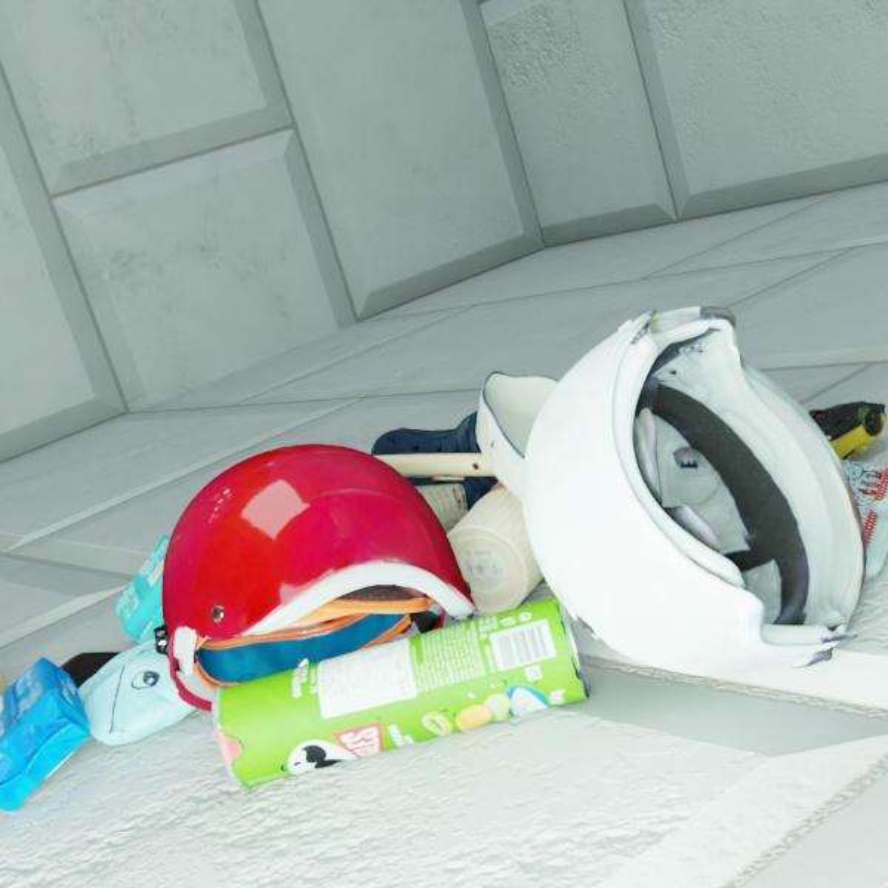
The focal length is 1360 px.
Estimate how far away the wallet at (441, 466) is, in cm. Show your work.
Edge pixels: (388, 466), (490, 466)
Real size: about 8.6 cm
Apparent size = 490 - 388 = 102 px
Depth = focal length * real size / apparent size = 1360 * 8.6 / 102 = 114.7 cm
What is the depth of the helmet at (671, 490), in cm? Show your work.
Edge pixels: (692, 306), (692, 674)
Real size: about 22.7 cm
Apparent size = 674 - 306 = 368 px
Depth = focal length * real size / apparent size = 1360 * 22.7 / 368 = 83.9 cm
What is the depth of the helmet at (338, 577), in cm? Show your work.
Edge pixels: (162, 634), (447, 532)
Real size: about 20.7 cm
Apparent size = sqrt((447 - 162)^2 + (634 - 532)^2) = 303 px
Depth = focal length * real size / apparent size = 1360 * 20.7 / 303 = 92.9 cm
